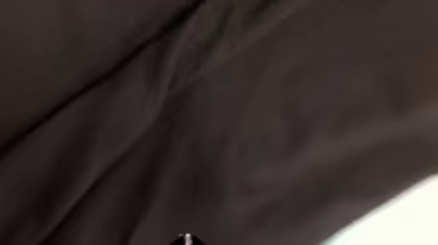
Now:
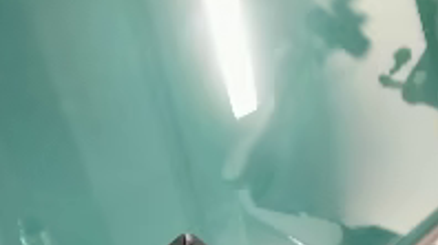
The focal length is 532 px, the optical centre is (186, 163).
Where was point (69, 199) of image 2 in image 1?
out of view
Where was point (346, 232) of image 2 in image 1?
out of view
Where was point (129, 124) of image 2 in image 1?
out of view
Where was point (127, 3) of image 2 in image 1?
out of view
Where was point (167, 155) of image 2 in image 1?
out of view
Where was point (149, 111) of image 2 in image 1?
out of view
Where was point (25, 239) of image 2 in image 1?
out of view
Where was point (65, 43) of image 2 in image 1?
out of view
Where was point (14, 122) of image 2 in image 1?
out of view
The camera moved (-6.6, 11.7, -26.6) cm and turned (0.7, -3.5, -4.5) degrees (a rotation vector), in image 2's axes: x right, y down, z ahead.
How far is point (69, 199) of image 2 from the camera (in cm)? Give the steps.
Match in image 1: out of view, so can't triangulate
Depth by eye ≈ 41.4 cm
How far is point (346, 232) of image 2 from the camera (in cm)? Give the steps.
Match in image 1: out of view, so can't triangulate
Depth by eye ≈ 62.8 cm
